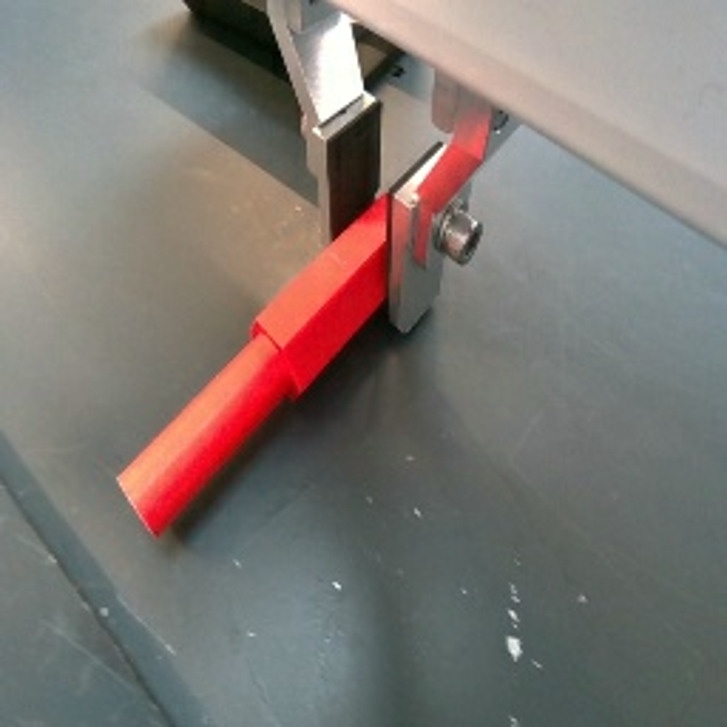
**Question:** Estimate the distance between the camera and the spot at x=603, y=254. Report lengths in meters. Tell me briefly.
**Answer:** 0.160 m, roughly.

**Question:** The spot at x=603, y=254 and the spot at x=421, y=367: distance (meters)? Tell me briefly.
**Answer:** Around 0.079 m, point to point.

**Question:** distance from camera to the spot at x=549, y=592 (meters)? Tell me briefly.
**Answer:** Roughly 0.110 m from the viewpoint.

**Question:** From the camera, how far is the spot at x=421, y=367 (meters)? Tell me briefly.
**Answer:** Around 0.140 m.

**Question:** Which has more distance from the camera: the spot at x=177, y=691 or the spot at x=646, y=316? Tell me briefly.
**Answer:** The spot at x=646, y=316, it's more distant.

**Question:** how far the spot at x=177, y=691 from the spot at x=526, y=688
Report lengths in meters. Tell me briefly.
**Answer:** That's roughly 0.081 m.

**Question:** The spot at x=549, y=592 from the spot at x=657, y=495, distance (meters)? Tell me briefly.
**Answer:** Roughly 0.039 m in a straight line.

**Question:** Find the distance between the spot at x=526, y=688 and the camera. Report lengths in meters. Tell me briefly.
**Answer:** 0.101 m from the camera.

